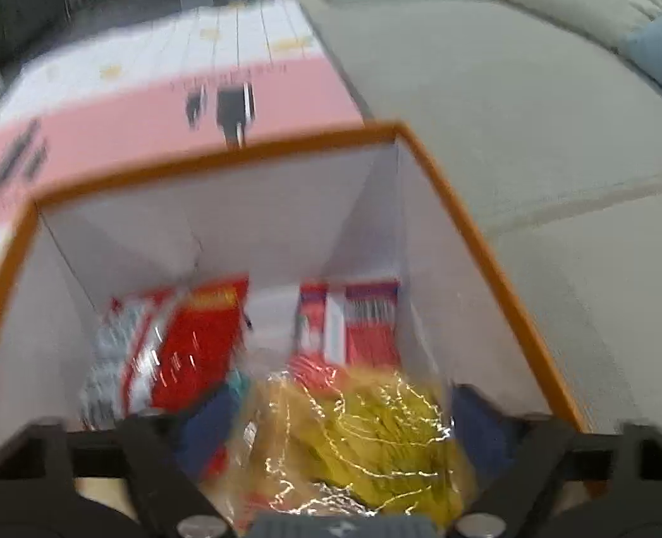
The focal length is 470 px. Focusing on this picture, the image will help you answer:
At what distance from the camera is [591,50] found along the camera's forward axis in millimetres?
579

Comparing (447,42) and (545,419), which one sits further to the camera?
(447,42)

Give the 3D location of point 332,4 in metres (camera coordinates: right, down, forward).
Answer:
(0.001, -0.558, 0.893)

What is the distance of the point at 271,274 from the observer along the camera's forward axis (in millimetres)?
298

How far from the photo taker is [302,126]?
1.530 ft

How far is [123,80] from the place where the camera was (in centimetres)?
63.2

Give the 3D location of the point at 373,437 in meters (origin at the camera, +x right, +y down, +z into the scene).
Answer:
(0.016, 0.063, 0.170)

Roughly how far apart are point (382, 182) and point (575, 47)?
0.550 m

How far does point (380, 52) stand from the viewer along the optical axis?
0.607m

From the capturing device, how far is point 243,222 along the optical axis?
266mm

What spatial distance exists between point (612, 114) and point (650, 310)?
292 millimetres

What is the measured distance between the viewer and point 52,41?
254.0 centimetres

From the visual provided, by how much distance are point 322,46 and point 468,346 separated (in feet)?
1.908

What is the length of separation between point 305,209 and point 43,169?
0.384 meters

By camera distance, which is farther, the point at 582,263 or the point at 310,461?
the point at 582,263

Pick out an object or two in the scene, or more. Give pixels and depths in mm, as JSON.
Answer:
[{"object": "red-and-white packet", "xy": [351, 324], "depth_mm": 260}, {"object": "red packet", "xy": [199, 339], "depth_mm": 221}]

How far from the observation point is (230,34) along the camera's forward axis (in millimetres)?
729

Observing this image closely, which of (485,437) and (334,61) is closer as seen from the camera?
(485,437)
